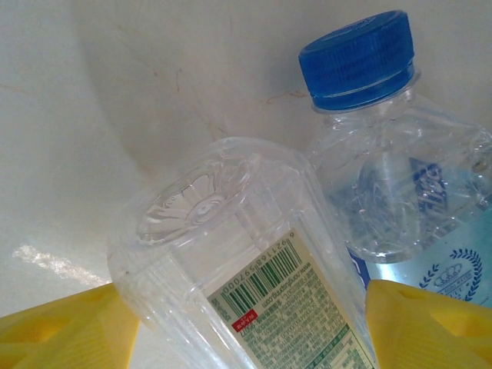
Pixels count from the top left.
(1) If you scatter-plot the objects' pixel coordinates on matplotlib's default y-up axes without inverting them, which of the blue cap at pixel (357, 64) or the bottle at pixel (403, 169) is plotted higher?
Solution: the bottle
(2) Suppose the image is mirrored across its vertical midline. Is the blue cap at pixel (357, 64) then left or right of centre?
Solution: left
(3) Should the camera pan right to bring the blue cap at pixel (357, 64) to the centre of the shot?
Solution: yes
(4) Placing a thin print of this photo face up on a lightbox and looking down, which side would the bottle at pixel (403, 169) appear on: right or left?
Solution: right
